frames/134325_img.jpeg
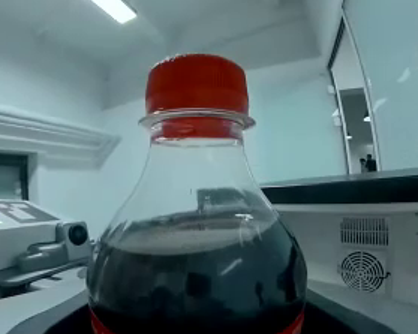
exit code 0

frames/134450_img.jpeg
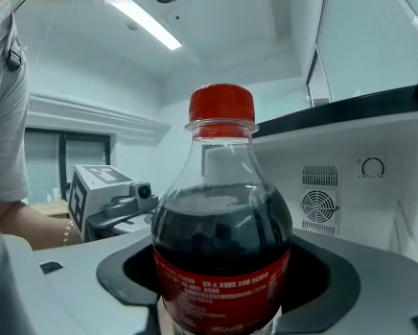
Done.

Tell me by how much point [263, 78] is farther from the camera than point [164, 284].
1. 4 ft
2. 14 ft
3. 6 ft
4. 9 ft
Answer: 3. 6 ft
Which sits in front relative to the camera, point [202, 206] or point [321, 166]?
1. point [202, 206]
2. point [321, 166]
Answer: 1. point [202, 206]
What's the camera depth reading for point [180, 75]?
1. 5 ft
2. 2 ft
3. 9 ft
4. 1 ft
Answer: 3. 9 ft
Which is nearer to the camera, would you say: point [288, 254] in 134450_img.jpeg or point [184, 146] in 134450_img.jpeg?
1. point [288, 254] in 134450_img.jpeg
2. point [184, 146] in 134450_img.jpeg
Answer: 1. point [288, 254] in 134450_img.jpeg
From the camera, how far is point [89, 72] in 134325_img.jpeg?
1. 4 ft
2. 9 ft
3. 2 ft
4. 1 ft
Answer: 2. 9 ft
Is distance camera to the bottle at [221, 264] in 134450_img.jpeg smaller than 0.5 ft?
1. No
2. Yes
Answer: 2. Yes
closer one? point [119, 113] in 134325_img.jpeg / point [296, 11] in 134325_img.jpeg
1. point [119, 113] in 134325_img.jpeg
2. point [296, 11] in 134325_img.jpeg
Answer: 2. point [296, 11] in 134325_img.jpeg
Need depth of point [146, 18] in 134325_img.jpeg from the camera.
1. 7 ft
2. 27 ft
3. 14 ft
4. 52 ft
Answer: 1. 7 ft
